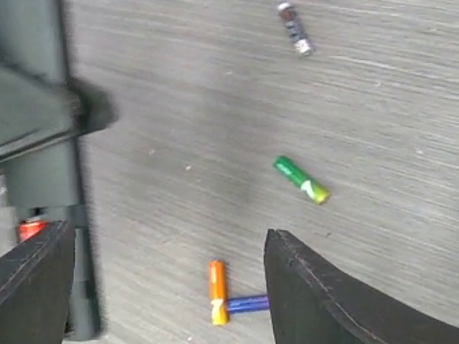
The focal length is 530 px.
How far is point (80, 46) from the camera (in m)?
0.46
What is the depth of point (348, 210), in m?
0.34
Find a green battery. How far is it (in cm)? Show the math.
Location: (284, 163)
Endpoints: (276, 159), (326, 200)
Apparent size = sqrt((326 - 276)^2 + (200 - 159)^2) = 65 px
Actual size: about 4.3 cm
Distance = focal length * actual size / apparent size = 530 * 4.3 / 65 = 35.1 cm
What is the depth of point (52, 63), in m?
0.19
